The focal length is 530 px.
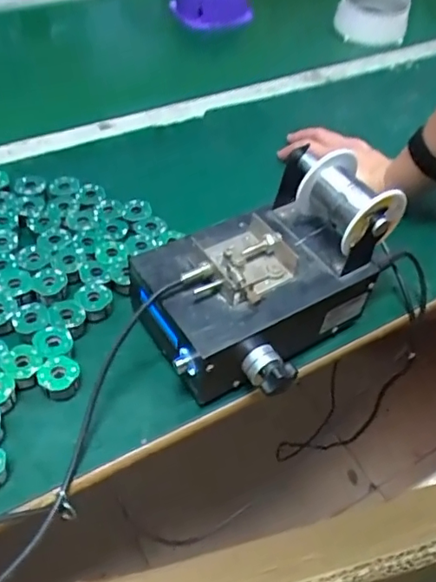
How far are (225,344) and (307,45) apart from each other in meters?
1.27

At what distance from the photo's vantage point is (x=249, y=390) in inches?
17.49

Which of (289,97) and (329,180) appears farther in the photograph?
(289,97)

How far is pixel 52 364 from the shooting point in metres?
0.43

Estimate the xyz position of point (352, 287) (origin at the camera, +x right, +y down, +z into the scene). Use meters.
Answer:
(0.114, -0.003, 0.447)

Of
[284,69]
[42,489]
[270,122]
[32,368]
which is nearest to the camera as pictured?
[42,489]

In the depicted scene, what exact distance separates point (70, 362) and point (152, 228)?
0.566ft

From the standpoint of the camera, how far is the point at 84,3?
0.99m

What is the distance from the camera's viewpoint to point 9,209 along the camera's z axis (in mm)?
544

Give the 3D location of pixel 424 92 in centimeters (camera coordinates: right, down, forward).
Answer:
(32.1, -30.9, 82.3)

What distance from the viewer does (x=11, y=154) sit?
2.079ft

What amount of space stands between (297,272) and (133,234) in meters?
0.18

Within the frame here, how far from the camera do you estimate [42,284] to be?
1.582 ft

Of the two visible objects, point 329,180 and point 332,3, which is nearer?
point 329,180

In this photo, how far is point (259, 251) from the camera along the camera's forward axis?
446 millimetres

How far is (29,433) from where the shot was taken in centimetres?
41.0

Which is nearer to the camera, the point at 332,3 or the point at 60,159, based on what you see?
the point at 60,159

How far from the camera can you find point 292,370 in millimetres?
395

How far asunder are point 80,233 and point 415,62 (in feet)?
2.20

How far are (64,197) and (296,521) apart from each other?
88.9cm

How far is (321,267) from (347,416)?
804 millimetres

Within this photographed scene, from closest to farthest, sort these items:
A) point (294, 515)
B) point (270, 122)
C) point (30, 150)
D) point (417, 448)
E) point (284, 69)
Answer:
point (30, 150) → point (270, 122) → point (294, 515) → point (417, 448) → point (284, 69)

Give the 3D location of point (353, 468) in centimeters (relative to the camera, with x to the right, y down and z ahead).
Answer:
(30.8, 40.5, 120.4)
